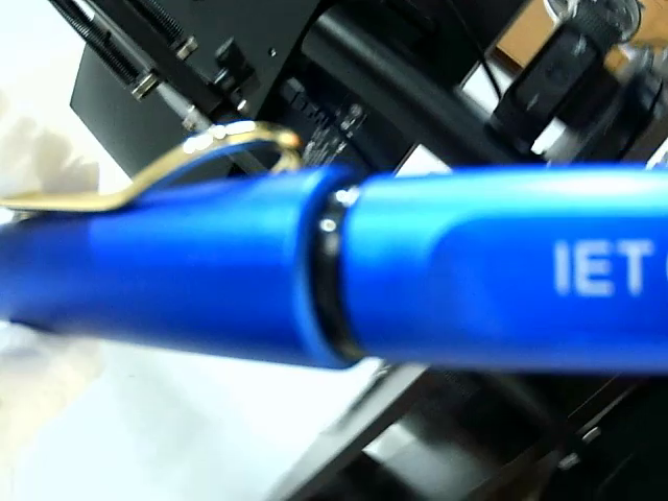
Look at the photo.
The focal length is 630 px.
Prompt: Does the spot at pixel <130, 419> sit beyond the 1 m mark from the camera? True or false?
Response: false

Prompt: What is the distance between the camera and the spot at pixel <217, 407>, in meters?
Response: 0.646 m

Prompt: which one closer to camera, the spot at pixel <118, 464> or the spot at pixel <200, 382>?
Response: the spot at pixel <118, 464>

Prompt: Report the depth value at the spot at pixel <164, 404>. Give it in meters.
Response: 0.617 m

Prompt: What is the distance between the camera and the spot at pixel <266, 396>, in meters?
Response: 0.681 m

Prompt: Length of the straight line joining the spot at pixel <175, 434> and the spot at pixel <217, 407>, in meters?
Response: 0.060 m

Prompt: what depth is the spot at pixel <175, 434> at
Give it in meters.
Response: 0.607 m

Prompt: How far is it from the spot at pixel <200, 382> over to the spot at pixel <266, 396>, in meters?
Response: 0.077 m

